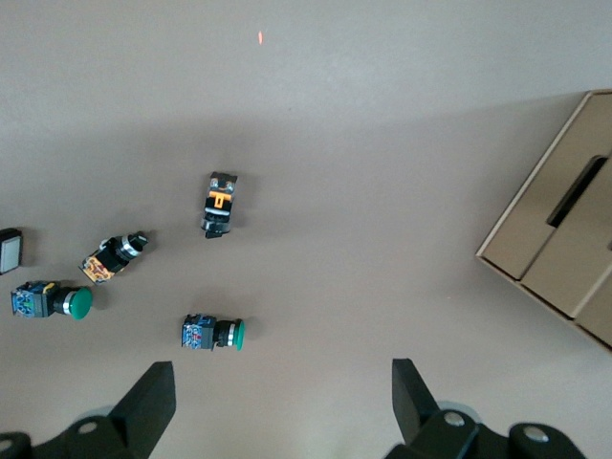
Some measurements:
How far is pixel <448, 73> from where the picture was taken in centimeters? No need to be exact. -> 43
depth of pixel <404, 105>
In centimeters, please. No need to be exact. -> 43
Distance between pixel <287, 85> and the green-capped push button at pixel <212, 333> please
In centimeters, please. No need to be exact. -> 32
